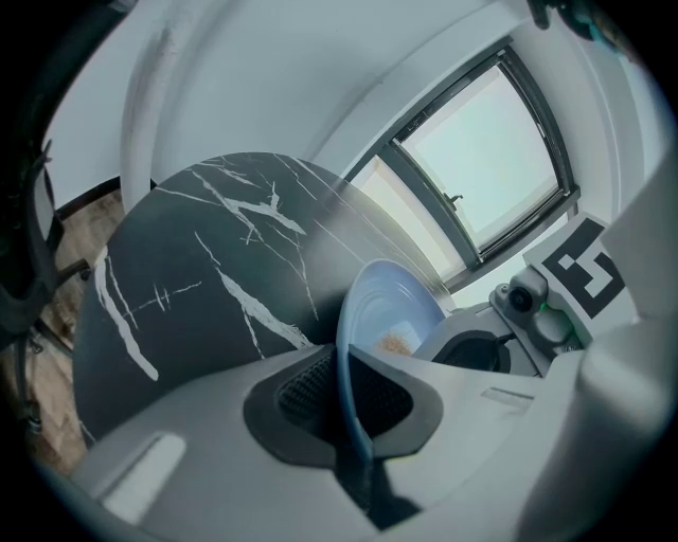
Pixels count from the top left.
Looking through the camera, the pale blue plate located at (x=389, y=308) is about 17.8 cm away.
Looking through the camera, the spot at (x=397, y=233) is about 48.8 cm away.
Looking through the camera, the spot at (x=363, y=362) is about 8.7 cm away.
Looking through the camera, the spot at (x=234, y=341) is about 7.6 cm away.
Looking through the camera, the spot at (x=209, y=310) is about 7.5 cm away.
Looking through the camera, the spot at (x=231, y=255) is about 10.3 cm away.
